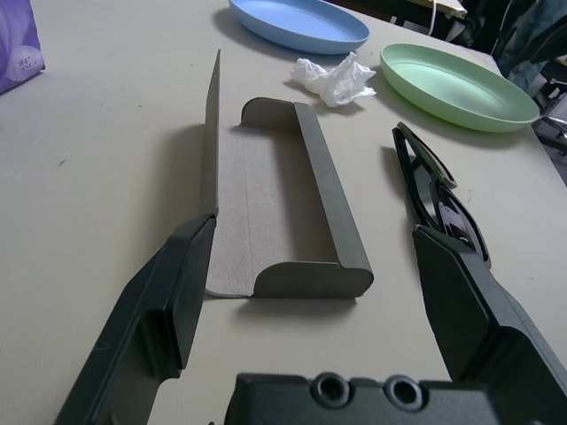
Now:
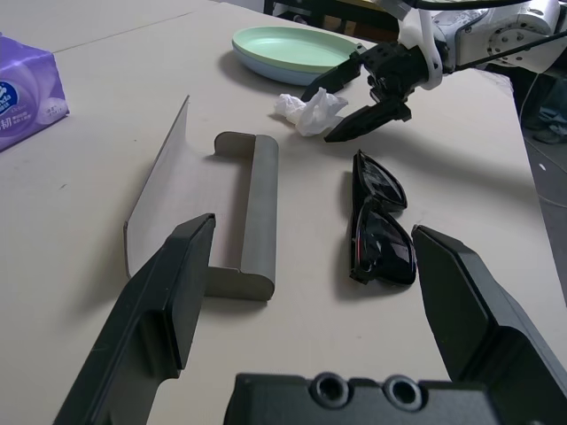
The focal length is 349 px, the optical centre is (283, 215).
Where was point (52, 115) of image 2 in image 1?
[25, 69]
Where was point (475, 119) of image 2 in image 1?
[478, 94]
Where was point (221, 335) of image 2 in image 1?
[319, 345]
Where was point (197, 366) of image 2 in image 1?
hidden
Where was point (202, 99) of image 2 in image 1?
[205, 61]
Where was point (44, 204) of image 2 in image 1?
[43, 188]
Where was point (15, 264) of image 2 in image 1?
[23, 271]
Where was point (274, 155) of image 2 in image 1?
[318, 126]
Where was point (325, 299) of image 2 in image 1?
[413, 291]
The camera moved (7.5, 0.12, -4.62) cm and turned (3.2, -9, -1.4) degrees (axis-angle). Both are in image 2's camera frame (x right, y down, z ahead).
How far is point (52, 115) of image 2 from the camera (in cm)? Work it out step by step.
In image 1: (25, 69)
Lens distortion: small
Corrected for the turn = (25, 69) rotated by (-3.2, 9, 1.4) degrees = (109, 99)
Parallax in x = 109 - 52 = 57 px
Pixels from centre = 109 - 283 = -174 px
Depth = (focal length * move right - pixels from centre * move ahead) / parallax = (349 * 7.5 - (-174) * (-4.62)) / 57 = (2617.5 - 803.88) / 57 = 1813.62 / 57 = 31.8 cm
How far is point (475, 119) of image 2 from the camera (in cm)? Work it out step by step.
In image 1: (478, 94)
Lens distortion: small
Corrected for the turn = (478, 94) rotated by (-3.2, 9, 1.4) degrees = (556, 109)
Parallax in x = 556 - 475 = 81 px
Pixels from centre = 556 - 283 = 273 px
Depth = (focal length * move right - pixels from centre * move ahead) / parallax = (349 * 7.5 - 273 * (-4.62)) / 81 = (2617.5 - (-1261.26)) / 81 = 3878.76 / 81 = 47.9 cm
